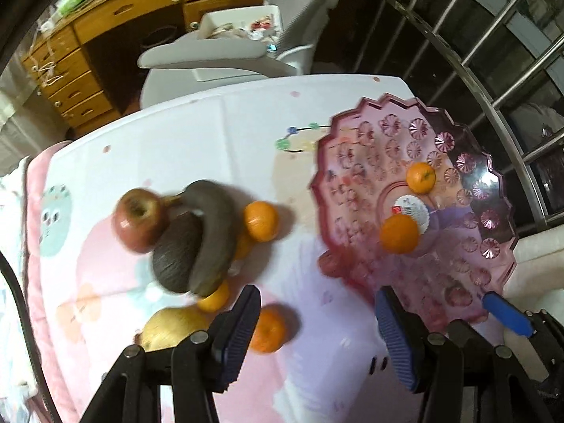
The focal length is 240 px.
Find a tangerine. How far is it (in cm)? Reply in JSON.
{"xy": [398, 231], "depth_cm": 23.1}
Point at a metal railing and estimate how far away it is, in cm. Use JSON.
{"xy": [468, 78], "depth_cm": 34.6}
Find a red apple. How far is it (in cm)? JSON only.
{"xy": [139, 219], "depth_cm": 18.4}
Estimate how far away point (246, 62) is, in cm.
33.8
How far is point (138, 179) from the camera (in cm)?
24.2
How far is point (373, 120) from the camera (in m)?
0.26
